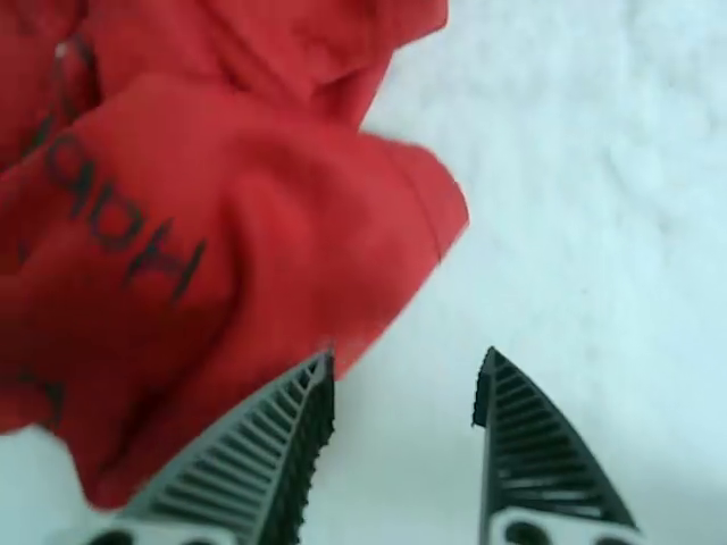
the red shirt at pixel column 172, row 227 camera depth (cm): 11.5
point column 323, row 390 camera distance (cm): 11.7
point column 138, row 344 depth value (cm): 13.6
point column 526, row 446 depth (cm): 9.3
range the red shirt at pixel column 172, row 227 to point column 323, row 390 (cm): 5.0
point column 138, row 344 ↔ point column 6, row 301 distance (cm): 3.1
point column 30, row 382 to point column 600, row 368 dist (cm): 17.5
d(point column 526, row 446, point column 620, row 187) (cm): 9.8
